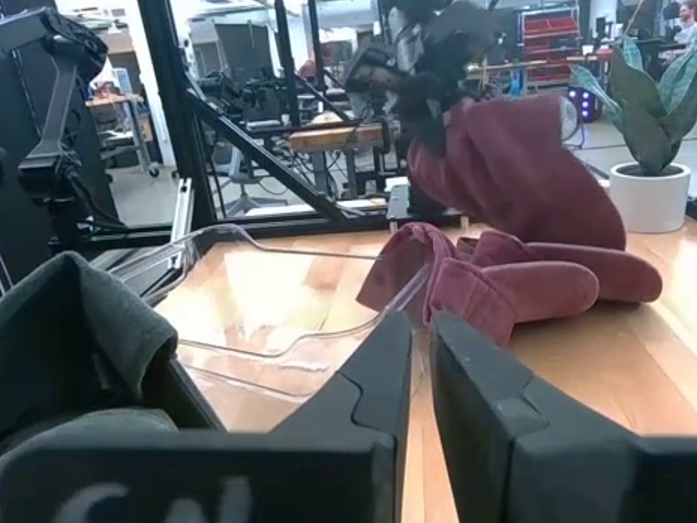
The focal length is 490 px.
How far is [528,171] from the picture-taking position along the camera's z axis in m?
0.448

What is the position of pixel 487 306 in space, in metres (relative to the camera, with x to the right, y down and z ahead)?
(0.106, 0.034, 0.364)

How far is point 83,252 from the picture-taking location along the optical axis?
0.925m

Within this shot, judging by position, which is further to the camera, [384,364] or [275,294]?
[275,294]

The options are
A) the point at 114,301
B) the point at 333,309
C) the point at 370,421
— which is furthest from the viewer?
the point at 333,309

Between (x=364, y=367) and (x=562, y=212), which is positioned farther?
(x=562, y=212)

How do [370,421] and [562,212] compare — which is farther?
[562,212]

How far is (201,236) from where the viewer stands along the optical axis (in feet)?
2.641

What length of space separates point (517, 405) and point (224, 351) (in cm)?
46.5

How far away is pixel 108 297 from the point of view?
276 mm

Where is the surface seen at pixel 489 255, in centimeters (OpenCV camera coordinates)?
(12.6, -0.5, 43.0)

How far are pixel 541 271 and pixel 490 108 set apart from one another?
6.55 inches

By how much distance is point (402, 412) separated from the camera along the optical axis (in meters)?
0.071

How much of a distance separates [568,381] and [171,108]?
661 mm

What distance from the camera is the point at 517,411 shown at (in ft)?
0.207

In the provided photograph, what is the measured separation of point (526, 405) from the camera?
64 mm

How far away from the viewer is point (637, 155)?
608mm

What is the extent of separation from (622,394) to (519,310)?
3.84 inches

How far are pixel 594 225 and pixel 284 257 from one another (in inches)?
17.31

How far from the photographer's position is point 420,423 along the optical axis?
1.168ft

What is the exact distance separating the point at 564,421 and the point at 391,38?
1.610ft

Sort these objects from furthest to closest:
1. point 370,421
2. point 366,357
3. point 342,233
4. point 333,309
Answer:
1. point 342,233
2. point 333,309
3. point 366,357
4. point 370,421

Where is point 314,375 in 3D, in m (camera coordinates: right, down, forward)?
(-0.030, 0.101, 0.435)
